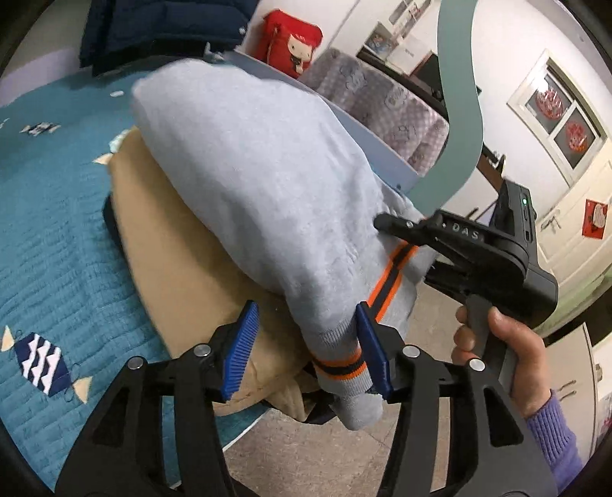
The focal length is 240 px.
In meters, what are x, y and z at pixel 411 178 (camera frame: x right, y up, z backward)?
(0.308, 0.199, -0.631)

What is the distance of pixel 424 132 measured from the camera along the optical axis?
2.123 feet

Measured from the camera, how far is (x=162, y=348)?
8.07 inches

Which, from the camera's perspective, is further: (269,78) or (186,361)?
(269,78)

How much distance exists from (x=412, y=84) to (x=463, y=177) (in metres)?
1.40

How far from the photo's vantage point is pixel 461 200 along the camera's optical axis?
55.50 inches

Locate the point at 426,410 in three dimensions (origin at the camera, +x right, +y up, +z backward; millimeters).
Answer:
(32, -45, -46)

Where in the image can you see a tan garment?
(184, 260)

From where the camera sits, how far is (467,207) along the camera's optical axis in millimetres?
1394

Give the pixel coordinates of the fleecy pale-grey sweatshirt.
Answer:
(260, 184)

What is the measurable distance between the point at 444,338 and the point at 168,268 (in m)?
1.43

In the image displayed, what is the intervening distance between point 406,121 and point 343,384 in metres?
0.77

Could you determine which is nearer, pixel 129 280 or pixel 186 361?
pixel 186 361

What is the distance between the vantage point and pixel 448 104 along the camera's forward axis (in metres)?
0.45

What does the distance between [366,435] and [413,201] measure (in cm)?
85.6

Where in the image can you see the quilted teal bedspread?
(57, 237)

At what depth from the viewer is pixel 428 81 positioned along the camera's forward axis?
4.800 feet

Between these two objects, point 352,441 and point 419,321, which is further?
point 419,321

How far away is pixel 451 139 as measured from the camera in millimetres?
496

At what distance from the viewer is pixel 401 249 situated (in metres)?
0.18
